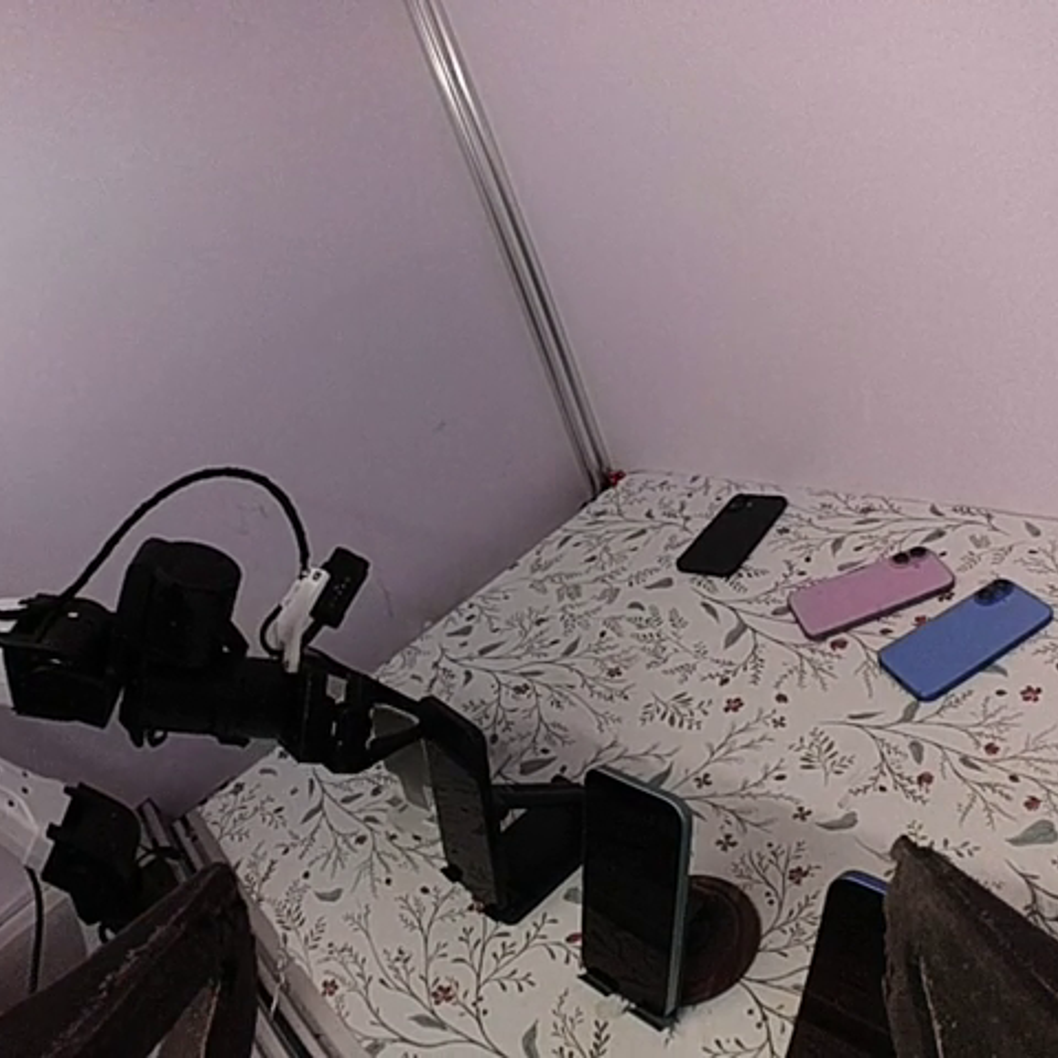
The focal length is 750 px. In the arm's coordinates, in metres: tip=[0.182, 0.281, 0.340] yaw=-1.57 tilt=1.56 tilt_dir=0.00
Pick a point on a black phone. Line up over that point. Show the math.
Black phone: pixel (635, 825)
Where the gripper would land: below the picture
Gap right in the picture ≈ -0.035 m
Gap up in the picture ≈ 0.196 m
Picture right, in the arm's axes = (cos(yaw), sin(yaw)) = (cos(-1.57), sin(-1.57)) = (0.001, -1.000)
Picture up, in the arm's axes = (-sin(yaw), cos(yaw)) = (1.000, 0.001)
Move = gap right × picture right + gap up × picture up = -0.035 × (0.001, -1.000) + 0.196 × (1.000, 0.001) = (0.196, 0.035) m
Target = tip + move = (0.182, 0.281) + (0.196, 0.035) = (0.378, 0.316) m
Distance to move = √(0.196² + 0.035²) = 0.199 m
Lined up before the move (within 0.02 m)? 0.199 ≥ 0.02, so no
